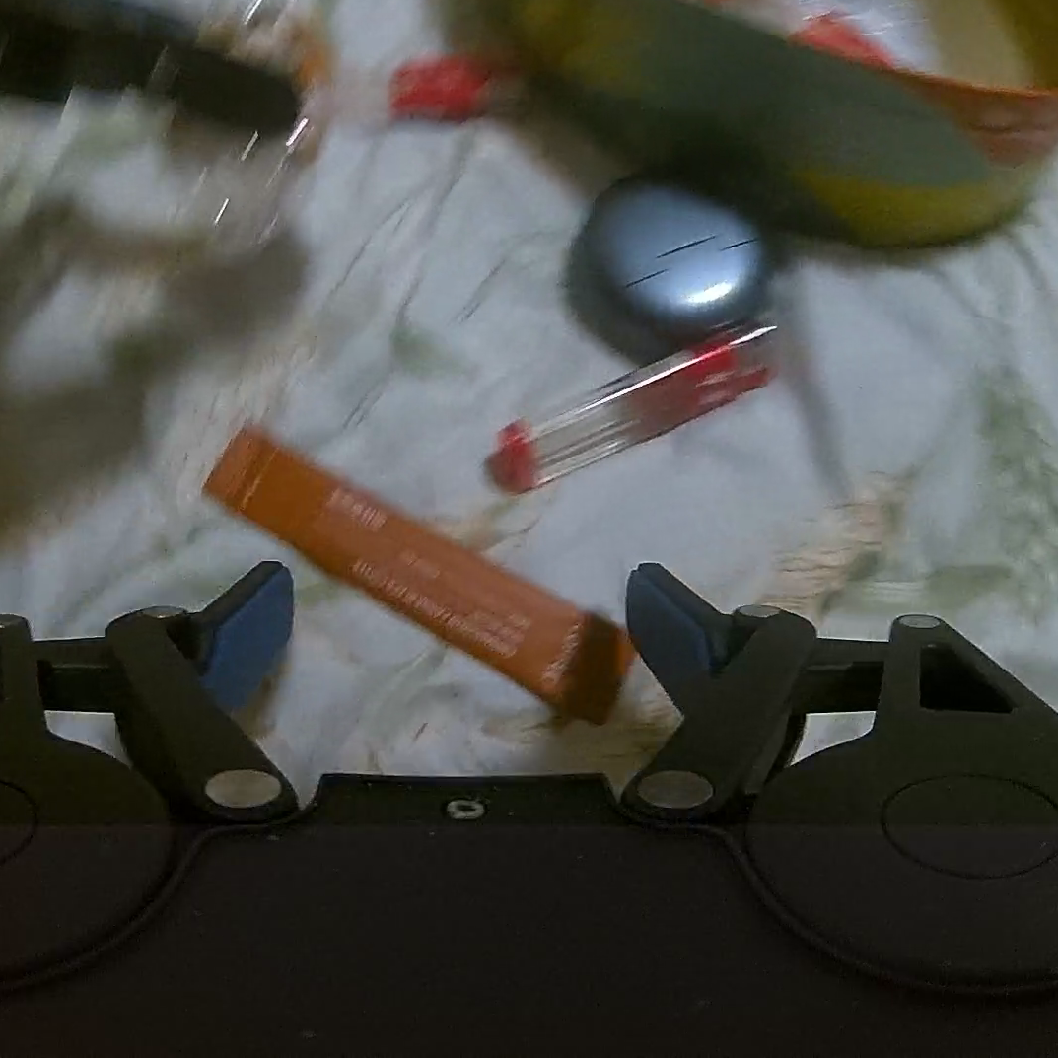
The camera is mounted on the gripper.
How far is the case located at (675, 260) away from the orange box located at (408, 575)? No need to be exact.
10 centimetres
To pick up the orange box, how wide is it across? No need to be exact.
2 centimetres
Quick one: depth of the orange box? No need to be exact.
16 centimetres
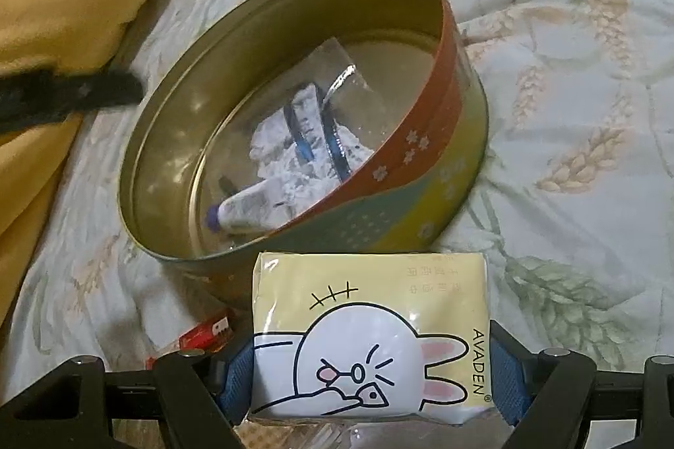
How far is the white tube located at (254, 209) away from the yellow tissue pack located at (372, 336)? No need to be exact.
19 centimetres
To pick up the yellow tissue pack, how wide is it across? No need to be exact.
4 centimetres
Quick one: depth of the white tube? No need to be exact.
29 centimetres
